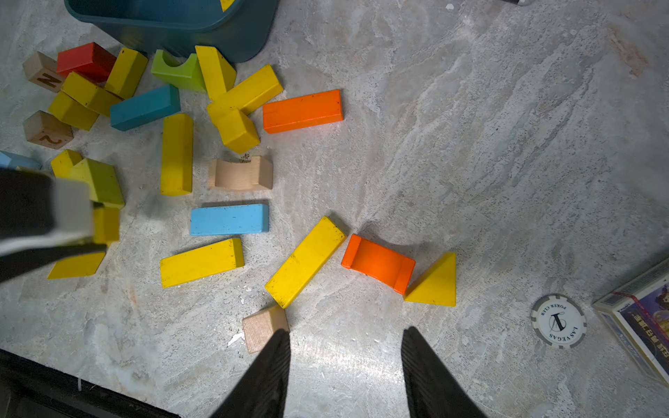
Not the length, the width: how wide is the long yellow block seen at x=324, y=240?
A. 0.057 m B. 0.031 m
B. 0.031 m
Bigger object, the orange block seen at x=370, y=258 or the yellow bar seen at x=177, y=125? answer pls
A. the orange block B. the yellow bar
B. the yellow bar
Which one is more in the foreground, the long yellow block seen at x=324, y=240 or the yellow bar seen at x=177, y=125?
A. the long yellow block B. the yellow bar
A. the long yellow block
